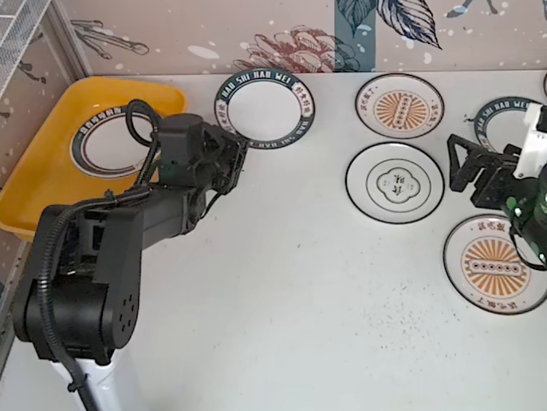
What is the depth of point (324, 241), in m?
0.988
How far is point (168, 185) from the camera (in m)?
0.781
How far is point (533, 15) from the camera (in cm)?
116.5
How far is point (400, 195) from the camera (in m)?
1.035
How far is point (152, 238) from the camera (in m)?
0.649
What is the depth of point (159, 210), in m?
0.666
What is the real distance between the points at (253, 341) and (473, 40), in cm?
73.1
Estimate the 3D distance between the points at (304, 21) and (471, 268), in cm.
57.2
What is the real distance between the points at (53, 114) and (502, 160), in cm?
83.2
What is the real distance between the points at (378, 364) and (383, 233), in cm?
21.4
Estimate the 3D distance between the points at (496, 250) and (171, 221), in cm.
54.5
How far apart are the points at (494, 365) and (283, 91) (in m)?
0.573
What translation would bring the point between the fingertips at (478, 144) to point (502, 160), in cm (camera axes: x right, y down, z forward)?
0.3, 1.7, -10.4
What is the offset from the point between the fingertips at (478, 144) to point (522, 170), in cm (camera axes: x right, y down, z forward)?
2.8, 2.8, -9.9
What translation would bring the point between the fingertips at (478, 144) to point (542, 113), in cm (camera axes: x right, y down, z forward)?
4.7, -3.8, -10.9
